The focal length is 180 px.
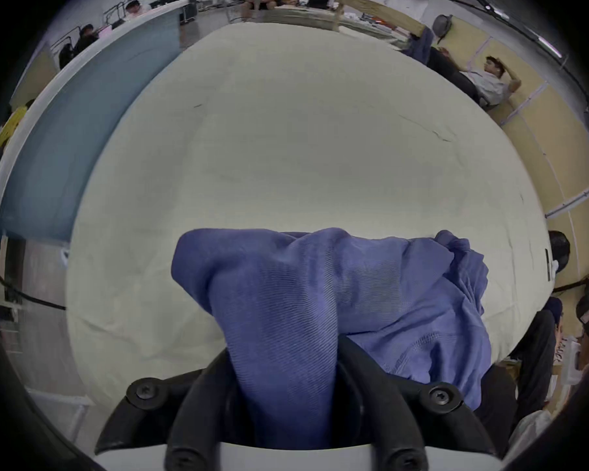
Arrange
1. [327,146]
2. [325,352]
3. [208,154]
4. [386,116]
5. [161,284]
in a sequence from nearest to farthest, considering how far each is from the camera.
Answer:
[325,352], [161,284], [208,154], [327,146], [386,116]

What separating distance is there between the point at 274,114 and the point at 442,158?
0.28 metres

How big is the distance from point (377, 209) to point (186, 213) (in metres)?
0.18

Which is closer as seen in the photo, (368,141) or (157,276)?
(157,276)

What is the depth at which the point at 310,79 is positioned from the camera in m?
0.24

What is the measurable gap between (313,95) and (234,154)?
16.1cm

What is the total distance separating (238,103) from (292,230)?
191 millimetres

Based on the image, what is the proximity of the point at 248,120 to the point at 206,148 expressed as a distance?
6.3cm

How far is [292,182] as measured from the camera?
172mm

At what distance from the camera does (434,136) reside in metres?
0.25

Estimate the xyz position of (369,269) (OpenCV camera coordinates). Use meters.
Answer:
(0.040, 0.018, 0.092)

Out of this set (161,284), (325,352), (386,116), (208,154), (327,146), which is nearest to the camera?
(325,352)

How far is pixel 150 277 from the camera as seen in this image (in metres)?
0.13

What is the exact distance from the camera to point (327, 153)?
0.19 metres

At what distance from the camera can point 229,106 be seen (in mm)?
196

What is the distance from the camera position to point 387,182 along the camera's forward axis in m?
0.19

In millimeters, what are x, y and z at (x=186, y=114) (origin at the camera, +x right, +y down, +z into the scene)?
(-143, -161, 184)

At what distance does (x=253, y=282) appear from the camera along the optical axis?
62 millimetres

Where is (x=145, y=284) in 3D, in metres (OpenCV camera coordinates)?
(-0.132, 0.043, 0.126)

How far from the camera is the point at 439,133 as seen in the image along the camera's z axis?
25.7cm

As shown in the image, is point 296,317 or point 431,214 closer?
point 296,317

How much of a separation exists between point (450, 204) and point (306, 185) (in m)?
0.21

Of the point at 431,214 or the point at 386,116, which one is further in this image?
the point at 386,116
